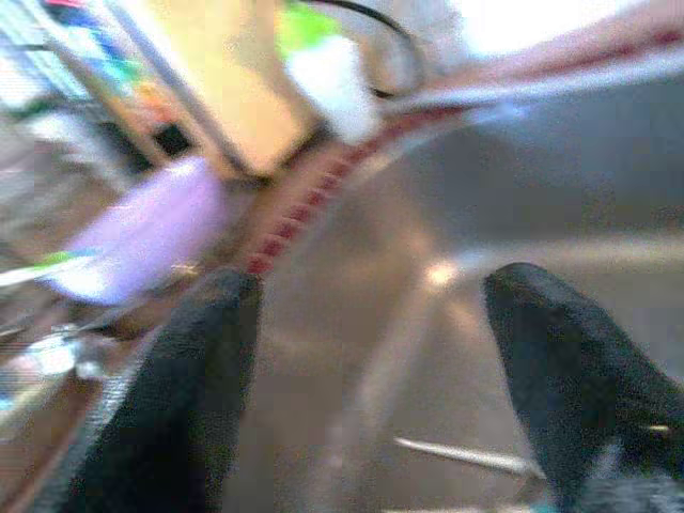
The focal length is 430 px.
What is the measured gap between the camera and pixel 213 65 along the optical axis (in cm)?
34.0

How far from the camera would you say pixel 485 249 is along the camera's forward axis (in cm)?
36.7

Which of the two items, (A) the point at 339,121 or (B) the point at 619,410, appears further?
(A) the point at 339,121

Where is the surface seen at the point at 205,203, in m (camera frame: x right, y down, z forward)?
(-0.096, -0.035, 0.302)

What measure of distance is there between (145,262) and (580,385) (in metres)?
0.27

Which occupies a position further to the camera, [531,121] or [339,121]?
[339,121]

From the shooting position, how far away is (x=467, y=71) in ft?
1.19

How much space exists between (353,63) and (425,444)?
0.29 m

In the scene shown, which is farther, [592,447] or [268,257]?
[268,257]

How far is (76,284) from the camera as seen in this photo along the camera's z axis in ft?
0.94

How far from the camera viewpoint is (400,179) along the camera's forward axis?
1.157ft

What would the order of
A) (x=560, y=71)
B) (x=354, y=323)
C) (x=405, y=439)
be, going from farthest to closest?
(x=354, y=323) → (x=405, y=439) → (x=560, y=71)

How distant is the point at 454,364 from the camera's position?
33.6 centimetres

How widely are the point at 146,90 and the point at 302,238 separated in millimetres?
195

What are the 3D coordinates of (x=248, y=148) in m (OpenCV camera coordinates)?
(-0.079, -0.089, 0.364)

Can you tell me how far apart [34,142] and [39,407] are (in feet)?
1.00

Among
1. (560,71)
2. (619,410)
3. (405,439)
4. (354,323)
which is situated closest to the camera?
(619,410)

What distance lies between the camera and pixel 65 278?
28.6 cm

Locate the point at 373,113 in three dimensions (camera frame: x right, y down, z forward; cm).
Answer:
(2.7, -11.6, 36.0)

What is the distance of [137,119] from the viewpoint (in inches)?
15.96

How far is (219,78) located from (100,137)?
21.1 centimetres

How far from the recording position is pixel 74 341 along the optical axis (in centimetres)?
27.3
